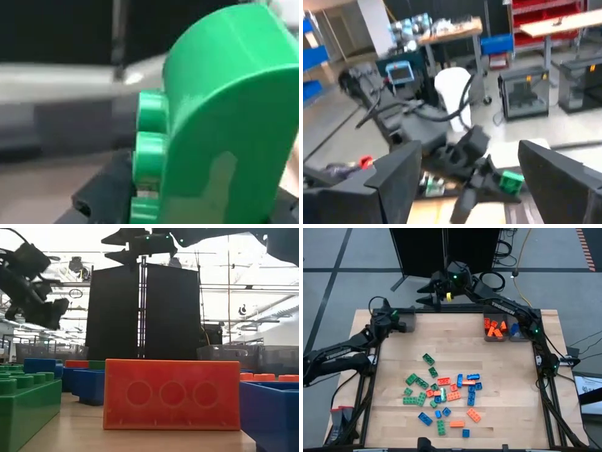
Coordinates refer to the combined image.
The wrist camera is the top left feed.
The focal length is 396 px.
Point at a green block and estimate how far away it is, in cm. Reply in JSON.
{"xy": [221, 162], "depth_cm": 6.4}
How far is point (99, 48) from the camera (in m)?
1.449
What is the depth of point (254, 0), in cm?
191.4
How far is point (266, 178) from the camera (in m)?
0.065
